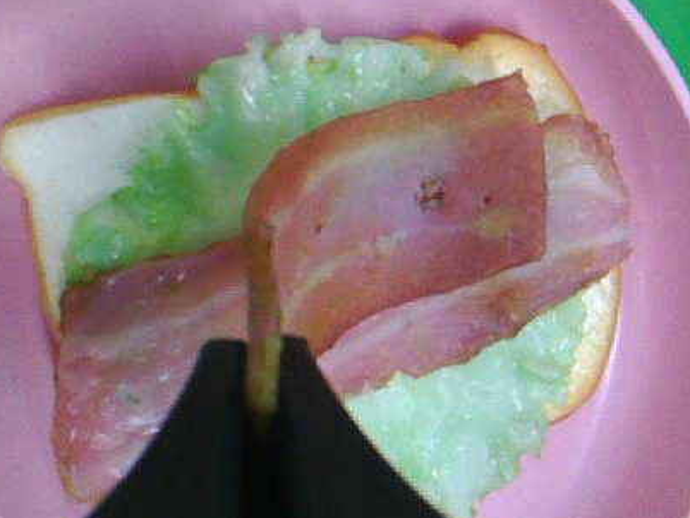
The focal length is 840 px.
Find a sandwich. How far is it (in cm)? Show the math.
Pixel: (471, 338)
Endpoints: (39, 272), (619, 277)
Span in pixels = sqrt((619 - 39)^2 + (277 - 272)^2) = 580 px
True span ≈ 13.4 cm
Distance = focal length * true span / span in pixels = 840 * 13.4 / 580 = 19.4 cm
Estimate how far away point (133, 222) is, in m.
0.173
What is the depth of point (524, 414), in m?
0.195
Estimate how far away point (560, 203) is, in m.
0.187
